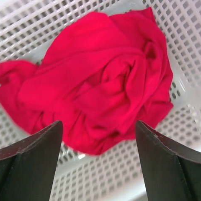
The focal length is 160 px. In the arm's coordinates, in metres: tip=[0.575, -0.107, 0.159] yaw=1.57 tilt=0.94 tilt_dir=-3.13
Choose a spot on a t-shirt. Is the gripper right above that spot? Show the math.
T-shirt: pixel (94, 79)
Going straight down, the gripper lands at: (99, 119)
Error right in the image: about -0.008 m
Error up in the image: about 0.057 m
Image right, in the arm's axes = (cos(yaw), sin(yaw)) = (cos(1.57), sin(1.57)) = (0.001, 1.000)
Image up, in the arm's axes = (-sin(yaw), cos(yaw)) = (-1.000, 0.001)
Move = error right * image right + error up * image up = -0.008 * (0.001, 1.000) + 0.057 * (-1.000, 0.001) = (-0.057, -0.008) m
Goal = tip + move = (0.575, -0.107) + (-0.057, -0.008) = (0.518, -0.115) m
Length of the move = sqrt((-0.057)^2 + (-0.008)^2) = 0.058 m
Lined up (within 0.02 m)? 0.058 >= 0.02, so no
